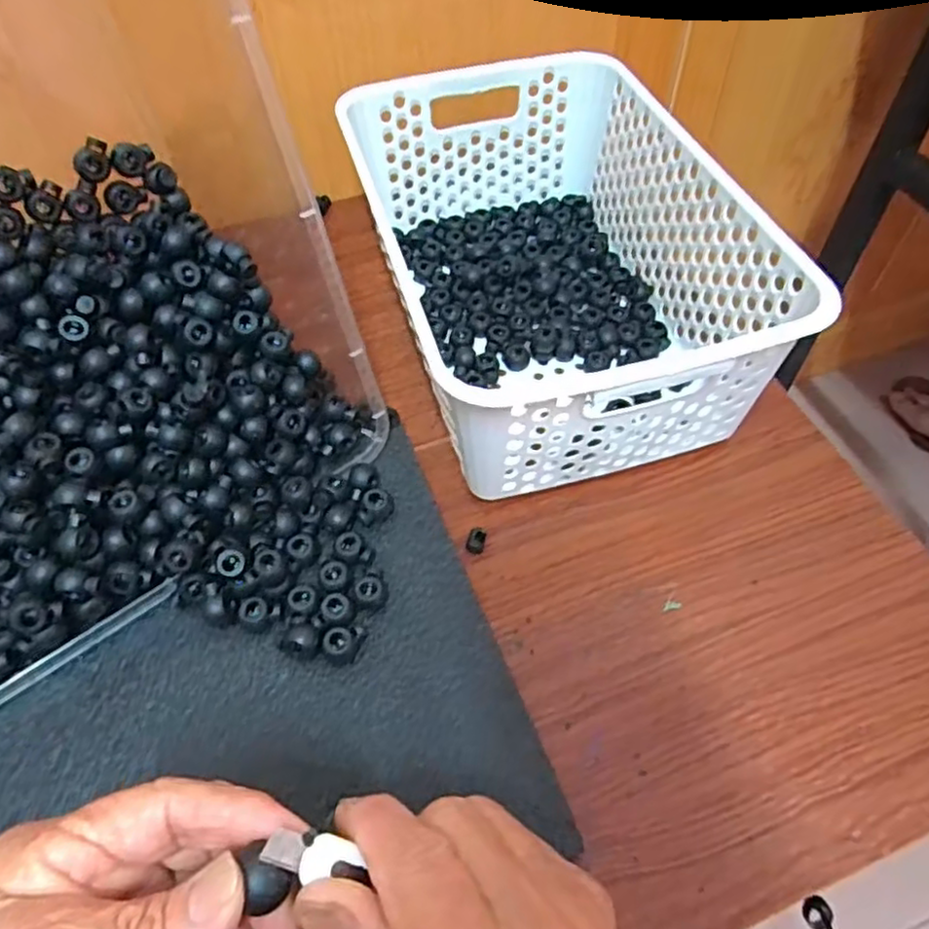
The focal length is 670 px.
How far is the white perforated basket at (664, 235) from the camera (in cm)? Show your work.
Edges: (531, 57), (671, 456)
Actual span ≈ 27.0 cm
Apparent span = √((671 - 531)² + (456 - 57)²) = 423 px
Depth = focal length · actual span / apparent span = 670 · 27.0 / 423 = 42.8 cm
